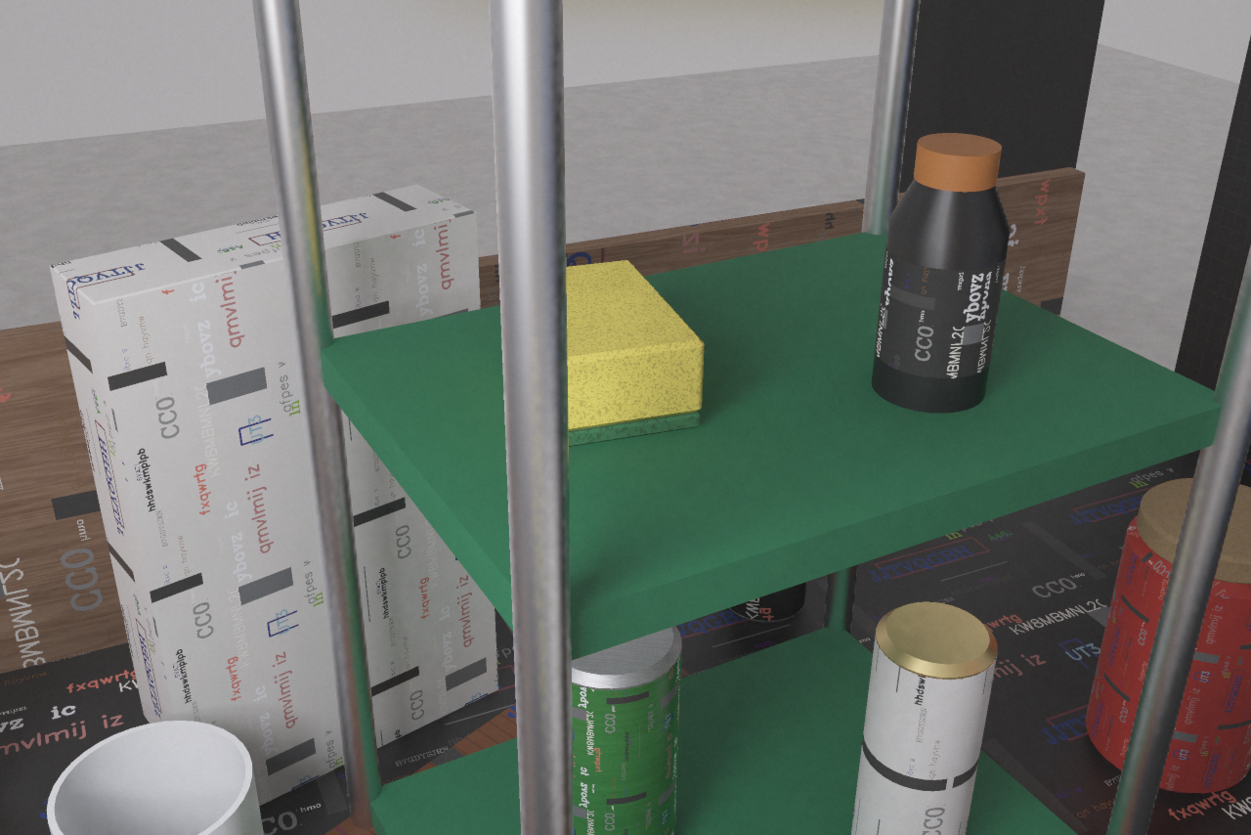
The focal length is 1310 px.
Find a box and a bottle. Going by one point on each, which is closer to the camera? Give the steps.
Box: at (241, 484), depth ≈ 61.1 cm
Bottle: at (942, 278), depth ≈ 48.0 cm
Depths: 48.0 < 61.1
Closer: bottle
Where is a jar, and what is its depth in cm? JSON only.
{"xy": [1218, 661], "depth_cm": 65.8}
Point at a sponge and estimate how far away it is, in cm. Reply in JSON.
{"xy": [627, 358], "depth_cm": 47.0}
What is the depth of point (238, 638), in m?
0.643
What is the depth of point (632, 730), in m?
0.583
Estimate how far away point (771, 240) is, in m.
1.105
